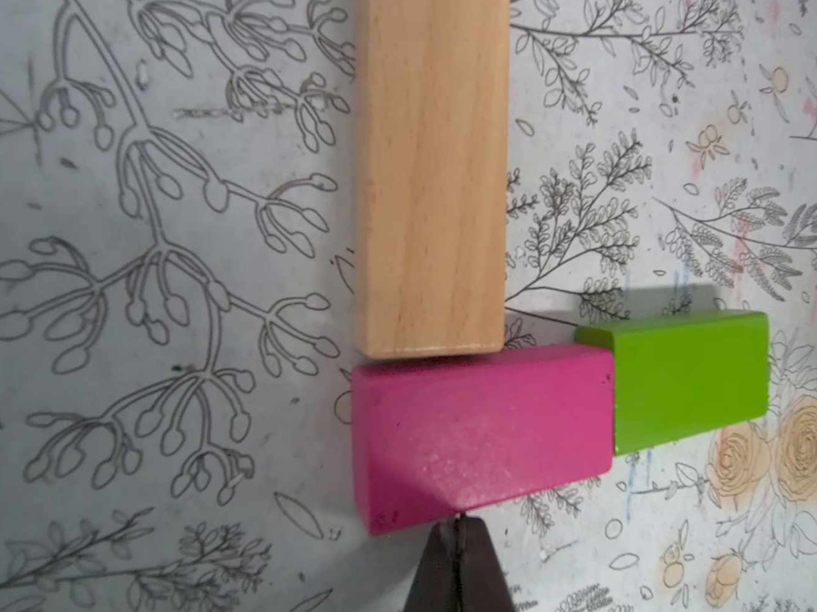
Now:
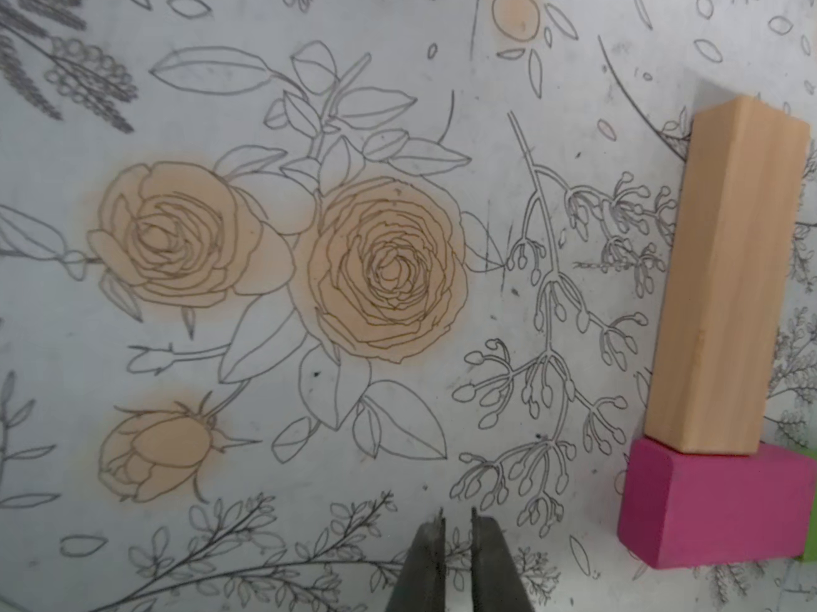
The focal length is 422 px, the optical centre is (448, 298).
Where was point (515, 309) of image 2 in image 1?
[77, 188]
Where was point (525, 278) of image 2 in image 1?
[84, 141]
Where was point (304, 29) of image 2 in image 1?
out of view
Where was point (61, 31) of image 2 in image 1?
out of view
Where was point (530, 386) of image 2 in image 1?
[139, 299]
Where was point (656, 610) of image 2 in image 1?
hidden
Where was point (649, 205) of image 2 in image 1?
[296, 18]
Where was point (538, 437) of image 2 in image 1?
[177, 370]
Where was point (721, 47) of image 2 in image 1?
out of view
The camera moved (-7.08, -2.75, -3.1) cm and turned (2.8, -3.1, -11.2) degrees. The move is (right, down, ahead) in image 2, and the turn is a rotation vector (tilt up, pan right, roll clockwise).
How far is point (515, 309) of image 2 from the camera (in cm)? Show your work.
In image 1: (77, 188)
Lens distortion: small
Without the rotation = (77, 188) rotated by (-2.8, 3.1, 11.2) degrees = (145, 150)
Shift in x = 145 - 515 = -370 px
Pixels from centre = 145 - 448 = -303 px
Depth = (focal length × move right - pixels from centre × move ahead) / shift = (422 × (-7.08) - (-303) × (-3.1)) / (-370) = (-2987.76 - 939.3) / (-370) = -3927.06 / (-370) = 10.6 cm
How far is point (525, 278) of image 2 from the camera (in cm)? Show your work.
In image 1: (84, 141)
Lens distortion: small, but non-square pixels can throw off triangulation
Depth by eye ≈ 10.6 cm
